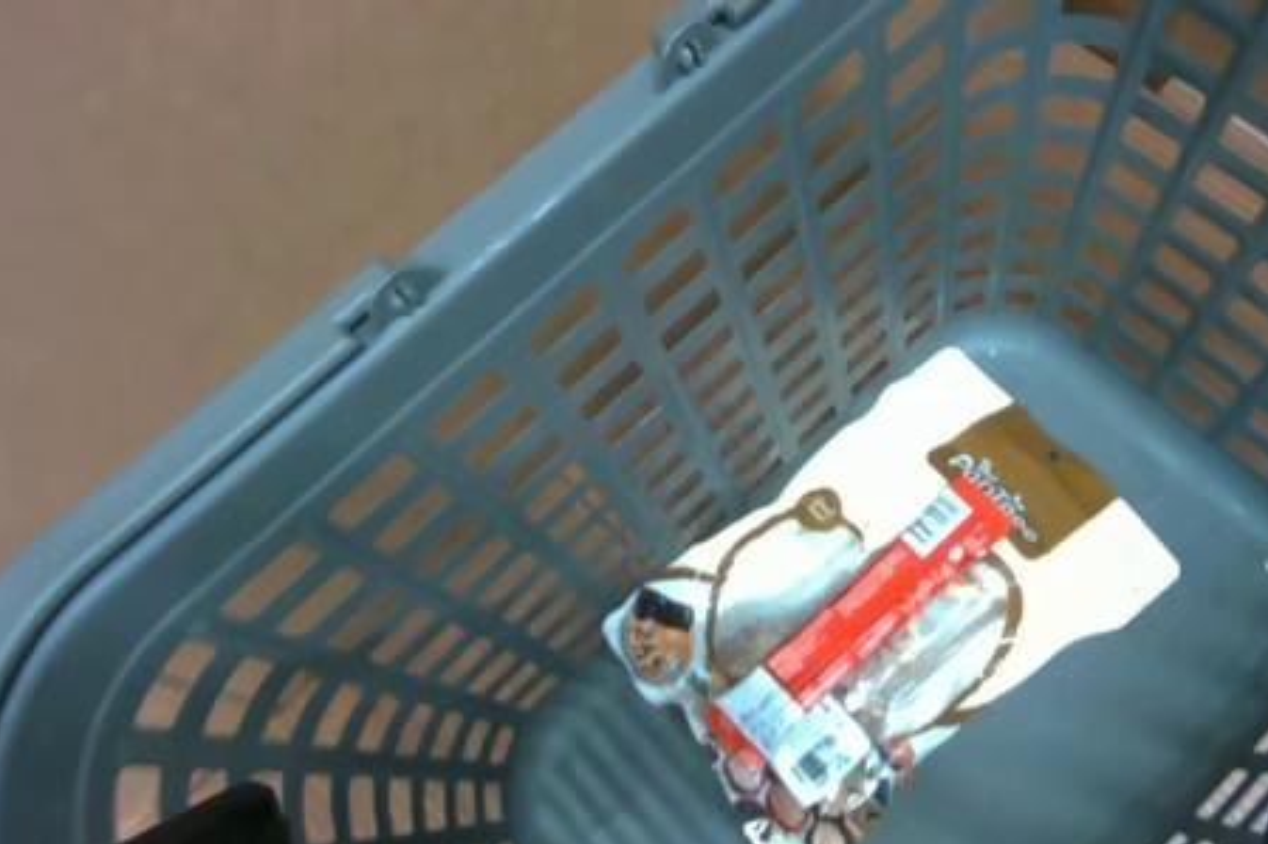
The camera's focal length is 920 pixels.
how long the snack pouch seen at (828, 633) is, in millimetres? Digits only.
218

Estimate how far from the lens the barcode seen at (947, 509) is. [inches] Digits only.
16.2

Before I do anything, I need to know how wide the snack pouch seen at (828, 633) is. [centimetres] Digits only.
13.3

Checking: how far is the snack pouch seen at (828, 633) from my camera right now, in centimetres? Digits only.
39.1

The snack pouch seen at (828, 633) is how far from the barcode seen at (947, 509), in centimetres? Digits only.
7.9

